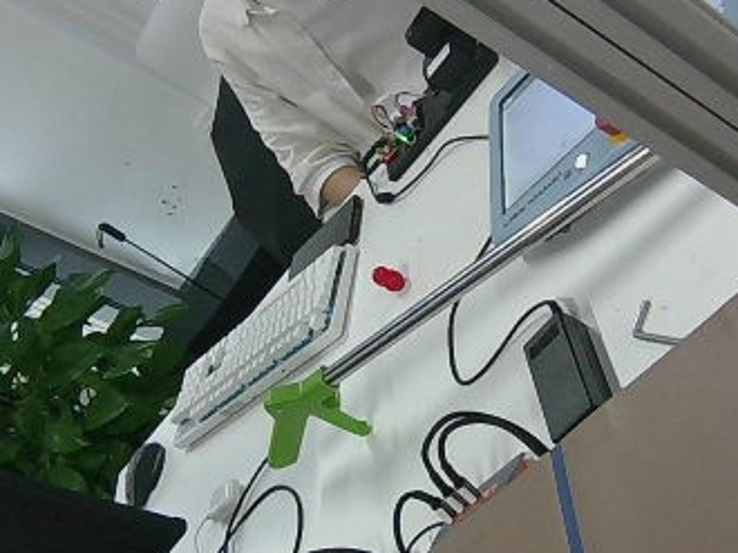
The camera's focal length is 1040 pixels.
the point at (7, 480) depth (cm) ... 91
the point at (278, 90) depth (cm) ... 167
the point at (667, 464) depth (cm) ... 57
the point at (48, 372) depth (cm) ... 295
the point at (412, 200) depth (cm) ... 118
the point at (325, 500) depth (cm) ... 106
